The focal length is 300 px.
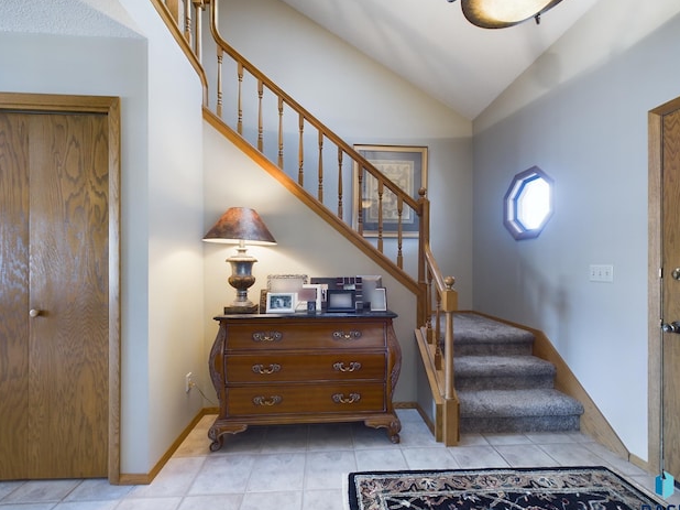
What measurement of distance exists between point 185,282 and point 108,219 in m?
0.62

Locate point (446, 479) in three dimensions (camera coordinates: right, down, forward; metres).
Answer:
(0.58, 1.24, 1.67)

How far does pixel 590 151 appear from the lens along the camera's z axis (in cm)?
215

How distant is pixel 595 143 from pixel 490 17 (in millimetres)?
1337

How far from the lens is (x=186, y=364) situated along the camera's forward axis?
2141mm

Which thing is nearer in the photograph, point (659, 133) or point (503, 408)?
point (659, 133)

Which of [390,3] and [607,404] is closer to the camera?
[607,404]

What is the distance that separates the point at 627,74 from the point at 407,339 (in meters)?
2.27

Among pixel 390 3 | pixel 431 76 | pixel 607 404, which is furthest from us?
pixel 431 76

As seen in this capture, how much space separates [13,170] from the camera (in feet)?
5.49

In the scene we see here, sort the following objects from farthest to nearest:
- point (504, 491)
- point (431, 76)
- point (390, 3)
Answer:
point (431, 76) > point (390, 3) > point (504, 491)

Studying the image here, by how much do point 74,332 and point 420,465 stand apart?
83.6 inches

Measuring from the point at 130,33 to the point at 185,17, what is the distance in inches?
46.5

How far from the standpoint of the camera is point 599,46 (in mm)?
2065

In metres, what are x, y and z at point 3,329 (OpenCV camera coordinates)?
(-1.84, 0.41, 1.66)

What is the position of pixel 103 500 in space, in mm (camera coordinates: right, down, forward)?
(-1190, 1236, 1519)

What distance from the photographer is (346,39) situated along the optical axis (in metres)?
3.52

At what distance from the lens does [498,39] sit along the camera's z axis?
8.60 feet

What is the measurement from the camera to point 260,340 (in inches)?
78.8

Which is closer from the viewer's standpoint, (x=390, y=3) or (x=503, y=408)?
(x=503, y=408)

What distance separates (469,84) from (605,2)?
1279mm

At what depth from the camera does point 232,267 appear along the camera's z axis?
2225 mm

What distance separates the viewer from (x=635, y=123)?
1845 mm
